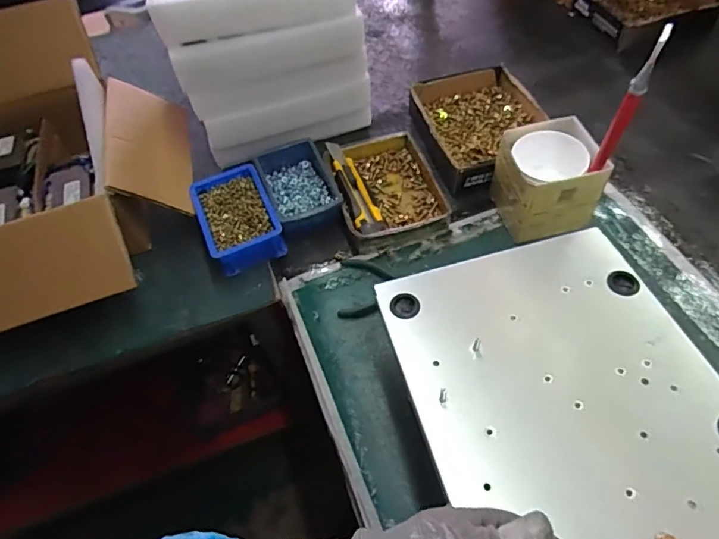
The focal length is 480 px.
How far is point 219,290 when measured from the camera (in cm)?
64.5

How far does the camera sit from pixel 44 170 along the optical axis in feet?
2.173

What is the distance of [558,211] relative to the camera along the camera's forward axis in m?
0.609

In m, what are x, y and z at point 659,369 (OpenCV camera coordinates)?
(0.262, 0.087, 0.415)

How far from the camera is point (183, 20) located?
1.967 feet

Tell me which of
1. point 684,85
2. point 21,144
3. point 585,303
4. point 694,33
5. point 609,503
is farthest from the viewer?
point 694,33

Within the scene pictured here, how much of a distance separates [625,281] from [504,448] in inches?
8.57

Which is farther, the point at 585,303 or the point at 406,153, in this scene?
the point at 406,153

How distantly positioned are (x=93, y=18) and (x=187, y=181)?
1721 mm

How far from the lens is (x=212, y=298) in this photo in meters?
0.636

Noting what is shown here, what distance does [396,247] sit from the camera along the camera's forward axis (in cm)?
65.8

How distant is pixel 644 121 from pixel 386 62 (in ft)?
1.507

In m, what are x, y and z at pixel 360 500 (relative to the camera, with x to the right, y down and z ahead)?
(0.001, 0.239, 0.491)

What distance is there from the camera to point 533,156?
2.140ft

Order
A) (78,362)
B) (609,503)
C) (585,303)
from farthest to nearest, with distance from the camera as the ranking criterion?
(78,362) > (585,303) > (609,503)

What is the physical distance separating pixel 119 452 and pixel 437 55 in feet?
3.906

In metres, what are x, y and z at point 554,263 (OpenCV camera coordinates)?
(0.203, -0.006, 0.495)

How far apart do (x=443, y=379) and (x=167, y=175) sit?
0.489m

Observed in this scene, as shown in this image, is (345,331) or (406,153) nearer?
(345,331)

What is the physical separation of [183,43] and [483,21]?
2.059ft

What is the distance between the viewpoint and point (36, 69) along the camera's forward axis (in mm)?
834

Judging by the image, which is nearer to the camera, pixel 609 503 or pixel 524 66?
pixel 609 503

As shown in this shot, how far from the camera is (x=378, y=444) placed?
1.692 feet
